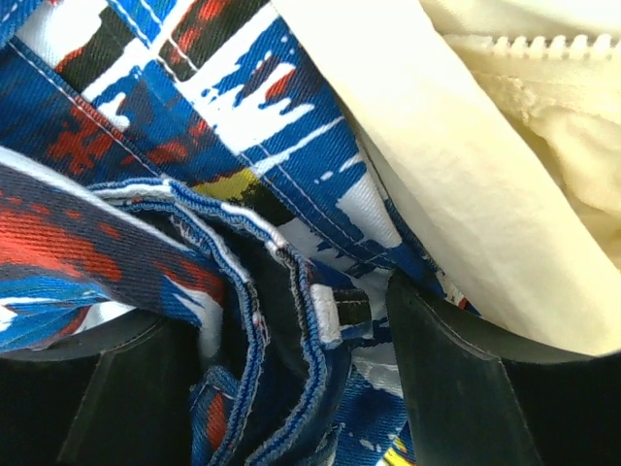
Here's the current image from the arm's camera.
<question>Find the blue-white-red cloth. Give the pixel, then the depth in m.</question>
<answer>(195, 116), 0.096 m</answer>
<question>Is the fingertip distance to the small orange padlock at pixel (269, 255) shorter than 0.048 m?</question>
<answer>I can't answer that: there isn't a small orange padlock in the photo.</answer>
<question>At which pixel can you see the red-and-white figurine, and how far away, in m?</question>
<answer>I can't find the red-and-white figurine in this picture.</answer>
